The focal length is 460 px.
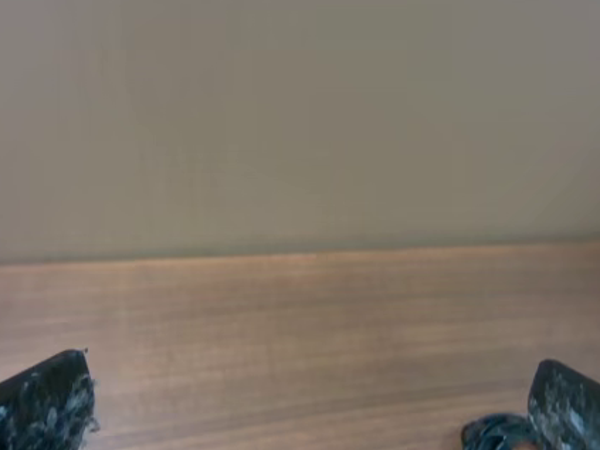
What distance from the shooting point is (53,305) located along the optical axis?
539 mm

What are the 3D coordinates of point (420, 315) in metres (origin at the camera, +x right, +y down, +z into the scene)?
(0.147, 0.110, 0.555)

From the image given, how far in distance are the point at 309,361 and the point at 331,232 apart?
0.195 metres

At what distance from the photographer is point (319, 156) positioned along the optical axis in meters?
0.558

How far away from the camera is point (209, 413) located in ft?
1.462

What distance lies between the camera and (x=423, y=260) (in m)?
0.634

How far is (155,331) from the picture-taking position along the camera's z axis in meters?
0.519

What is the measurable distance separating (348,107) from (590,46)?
11.37 inches

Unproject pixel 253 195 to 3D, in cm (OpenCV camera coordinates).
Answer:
(-5.8, -3.8, 58.0)

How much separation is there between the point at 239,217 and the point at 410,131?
9.51 inches

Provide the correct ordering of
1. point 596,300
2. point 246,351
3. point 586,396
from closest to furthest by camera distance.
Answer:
point 586,396
point 246,351
point 596,300

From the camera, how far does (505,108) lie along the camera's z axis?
54.7 centimetres

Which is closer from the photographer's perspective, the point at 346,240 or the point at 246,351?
the point at 246,351

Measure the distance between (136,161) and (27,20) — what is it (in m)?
0.169

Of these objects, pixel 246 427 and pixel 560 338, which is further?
pixel 560 338

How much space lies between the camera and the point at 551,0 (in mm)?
472

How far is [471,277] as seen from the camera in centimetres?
61.4

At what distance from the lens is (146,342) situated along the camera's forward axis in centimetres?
50.7

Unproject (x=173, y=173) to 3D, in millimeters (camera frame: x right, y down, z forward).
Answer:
(-148, -61, 547)

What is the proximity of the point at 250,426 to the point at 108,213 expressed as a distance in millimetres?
306

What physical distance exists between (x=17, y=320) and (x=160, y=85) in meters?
0.305

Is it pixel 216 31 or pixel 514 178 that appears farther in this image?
pixel 514 178

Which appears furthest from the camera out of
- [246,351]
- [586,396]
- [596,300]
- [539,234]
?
[539,234]
